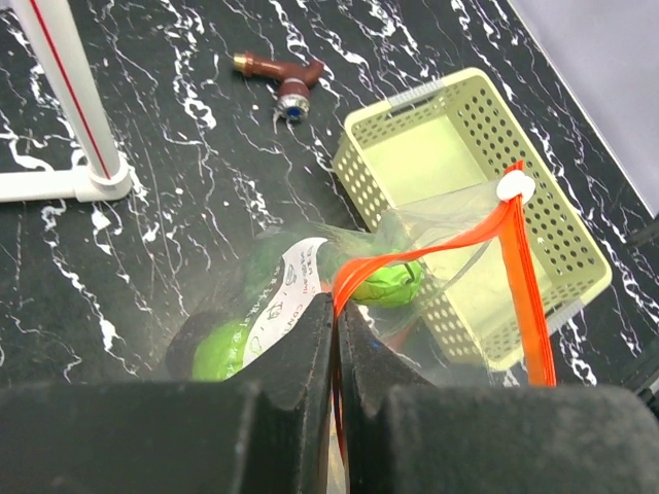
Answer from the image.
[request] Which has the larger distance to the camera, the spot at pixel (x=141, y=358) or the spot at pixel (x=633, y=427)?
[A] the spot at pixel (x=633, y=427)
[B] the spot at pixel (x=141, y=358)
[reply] [B] the spot at pixel (x=141, y=358)
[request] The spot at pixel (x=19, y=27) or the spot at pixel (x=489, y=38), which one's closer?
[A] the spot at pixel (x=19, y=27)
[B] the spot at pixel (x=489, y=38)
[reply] [A] the spot at pixel (x=19, y=27)
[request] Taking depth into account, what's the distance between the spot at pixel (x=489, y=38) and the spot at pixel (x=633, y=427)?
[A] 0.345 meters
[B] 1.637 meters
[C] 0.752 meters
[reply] [C] 0.752 meters
